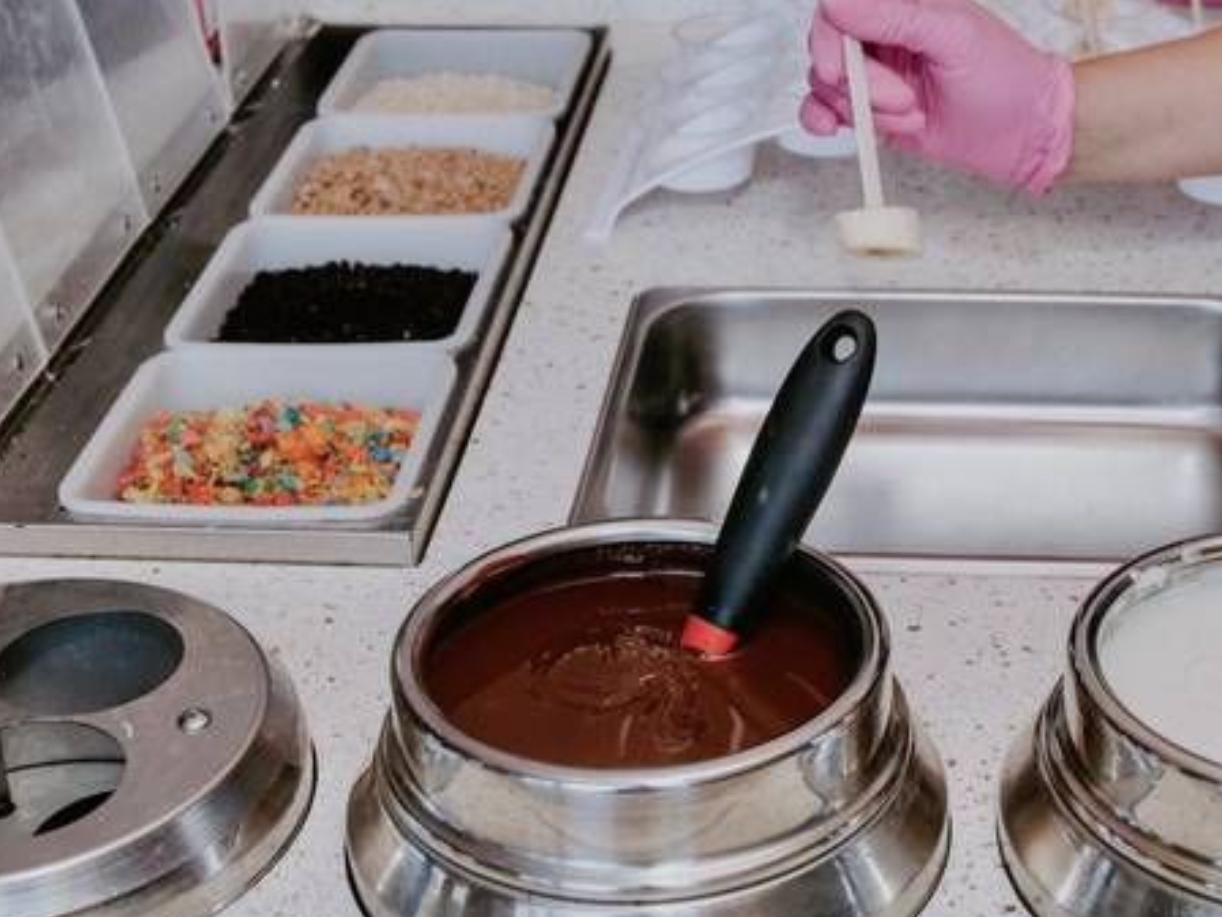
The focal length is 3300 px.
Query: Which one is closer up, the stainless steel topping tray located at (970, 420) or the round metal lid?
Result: the round metal lid
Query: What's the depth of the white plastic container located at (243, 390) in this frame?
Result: 1.44 m
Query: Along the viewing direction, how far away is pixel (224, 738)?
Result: 1.11 m
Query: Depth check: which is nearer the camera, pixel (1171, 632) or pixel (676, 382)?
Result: pixel (1171, 632)
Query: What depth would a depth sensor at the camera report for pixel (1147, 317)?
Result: 1.52 m
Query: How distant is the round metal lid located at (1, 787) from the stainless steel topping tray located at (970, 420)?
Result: 0.57 m
